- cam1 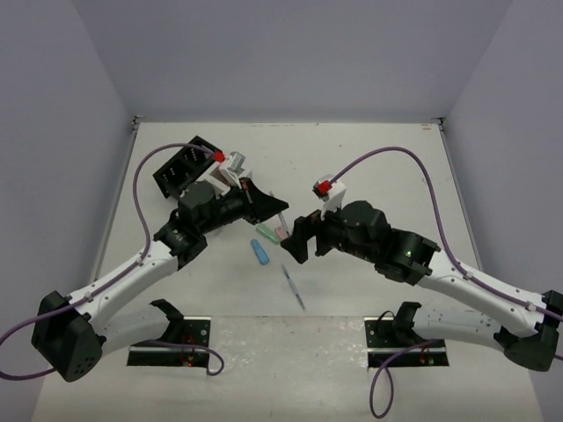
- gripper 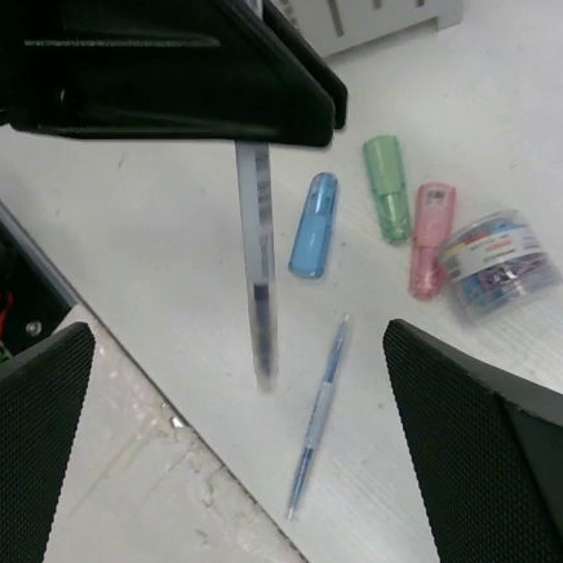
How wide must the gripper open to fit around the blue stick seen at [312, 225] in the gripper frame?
1.0 inches
